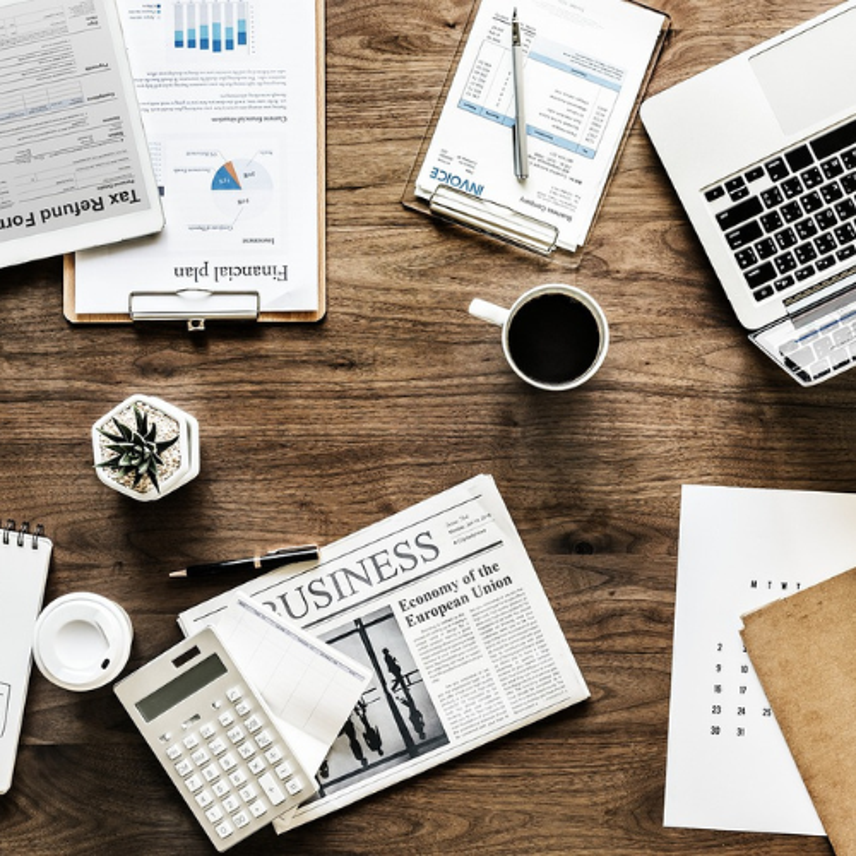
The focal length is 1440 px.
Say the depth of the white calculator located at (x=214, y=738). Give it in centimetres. 119.3 cm.
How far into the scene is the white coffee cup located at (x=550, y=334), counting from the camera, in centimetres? 117.5 cm.
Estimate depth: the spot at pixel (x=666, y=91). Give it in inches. 46.4 in.
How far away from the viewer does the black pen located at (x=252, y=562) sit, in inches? 47.5 in.
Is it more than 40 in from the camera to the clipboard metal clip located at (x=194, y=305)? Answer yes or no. Yes.
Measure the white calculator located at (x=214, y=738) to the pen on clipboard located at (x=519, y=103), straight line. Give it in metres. 0.585 m.
